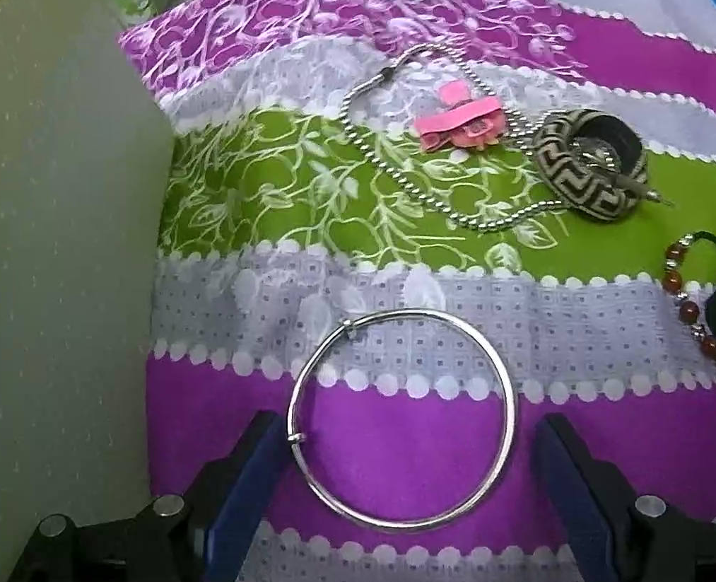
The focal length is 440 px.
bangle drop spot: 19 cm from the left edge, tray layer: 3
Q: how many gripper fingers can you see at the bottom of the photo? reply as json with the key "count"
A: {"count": 2}
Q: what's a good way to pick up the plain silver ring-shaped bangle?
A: pinch its thin rim gently
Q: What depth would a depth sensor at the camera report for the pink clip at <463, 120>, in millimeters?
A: Approx. 152 mm
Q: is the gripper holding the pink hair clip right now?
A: no, the pink clip is lying on the cloth away from the gripper.
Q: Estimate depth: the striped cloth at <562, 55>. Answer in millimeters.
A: Approx. 183 mm
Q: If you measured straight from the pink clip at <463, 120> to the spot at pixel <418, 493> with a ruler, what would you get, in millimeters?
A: Approx. 129 mm
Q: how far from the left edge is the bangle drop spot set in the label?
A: 19 cm
